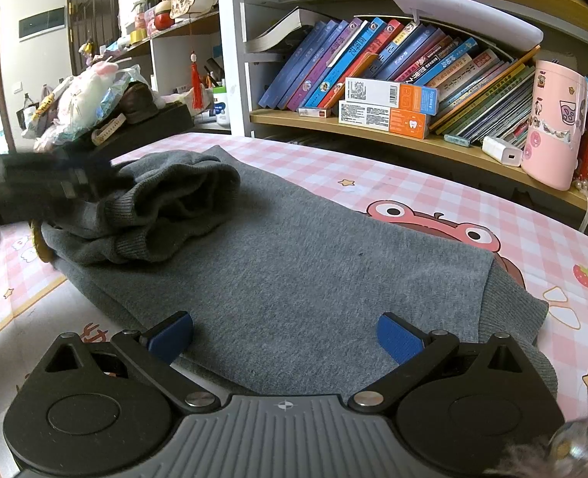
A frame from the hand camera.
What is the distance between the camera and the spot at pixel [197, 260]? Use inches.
7 in

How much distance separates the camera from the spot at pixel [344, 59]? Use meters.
0.42 m

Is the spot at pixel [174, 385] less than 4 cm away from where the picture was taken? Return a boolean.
false

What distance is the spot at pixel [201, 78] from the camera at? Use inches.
30 in

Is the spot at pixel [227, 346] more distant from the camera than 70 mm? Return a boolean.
true

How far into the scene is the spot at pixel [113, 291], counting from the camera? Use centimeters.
14 cm

